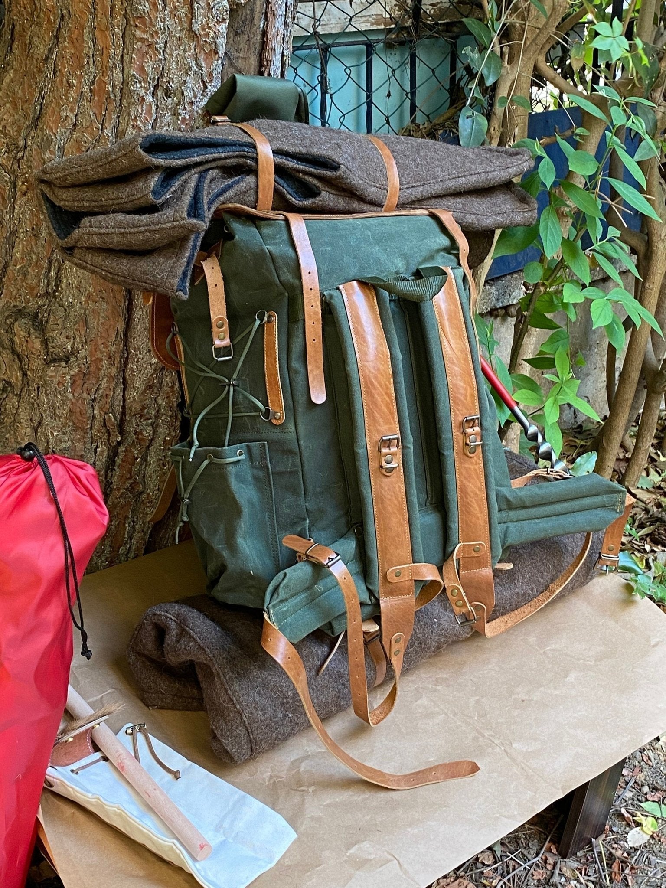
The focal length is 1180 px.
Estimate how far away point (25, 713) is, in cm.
127.2
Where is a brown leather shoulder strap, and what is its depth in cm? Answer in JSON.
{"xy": [382, 465], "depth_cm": 142.0}
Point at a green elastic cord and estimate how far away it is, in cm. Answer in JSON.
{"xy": [224, 380], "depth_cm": 141.9}
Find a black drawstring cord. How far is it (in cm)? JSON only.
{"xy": [66, 543], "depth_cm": 129.4}
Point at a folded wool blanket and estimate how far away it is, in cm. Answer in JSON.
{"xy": [218, 166], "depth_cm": 134.6}
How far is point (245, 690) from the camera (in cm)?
139.0
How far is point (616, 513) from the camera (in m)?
1.62
